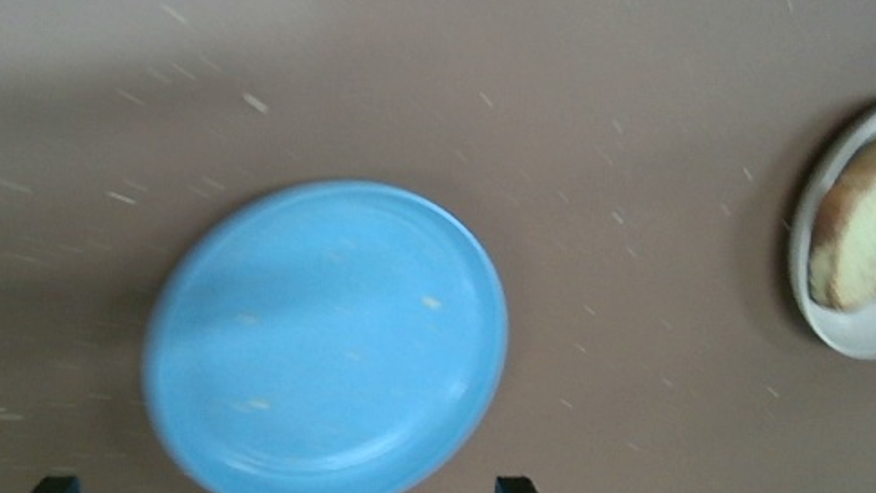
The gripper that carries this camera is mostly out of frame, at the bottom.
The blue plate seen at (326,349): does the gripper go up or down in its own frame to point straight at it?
down
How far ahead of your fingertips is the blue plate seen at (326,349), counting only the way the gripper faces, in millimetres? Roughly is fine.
235 millimetres
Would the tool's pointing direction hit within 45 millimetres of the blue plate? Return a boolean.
true
